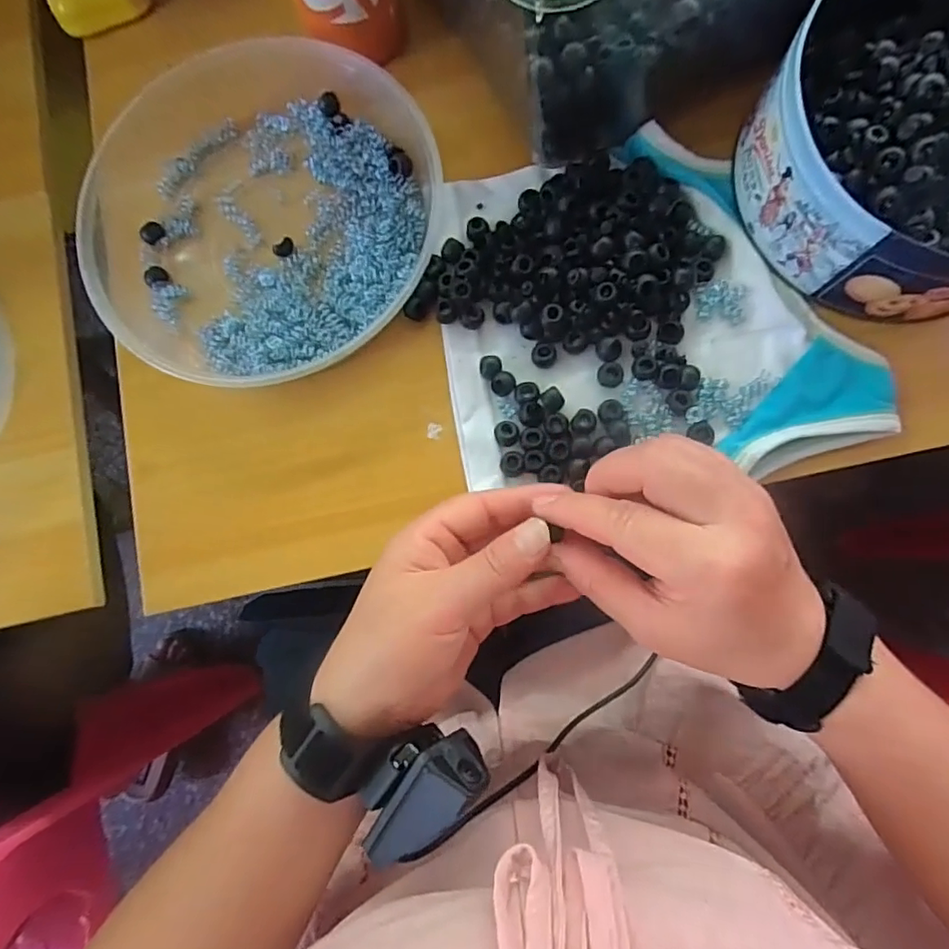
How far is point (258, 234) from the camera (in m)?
0.347
